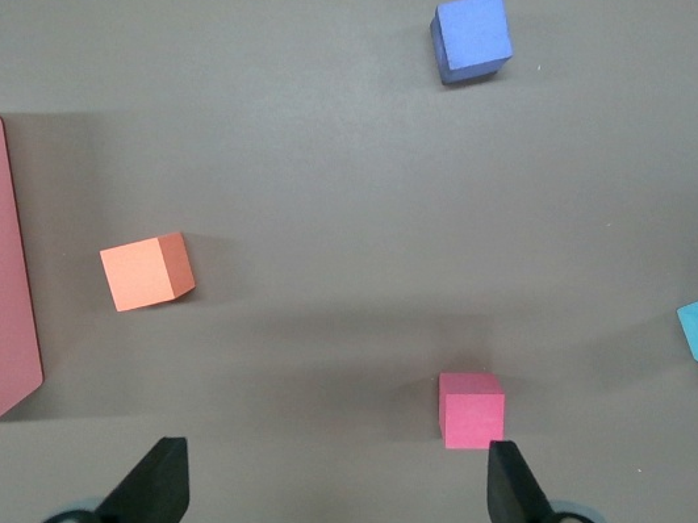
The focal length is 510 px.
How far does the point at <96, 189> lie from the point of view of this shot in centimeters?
55.1
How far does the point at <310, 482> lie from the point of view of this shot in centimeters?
58.7
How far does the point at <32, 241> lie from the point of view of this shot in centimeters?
56.3
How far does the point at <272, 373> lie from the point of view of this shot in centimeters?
57.0
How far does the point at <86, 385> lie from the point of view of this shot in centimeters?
58.5
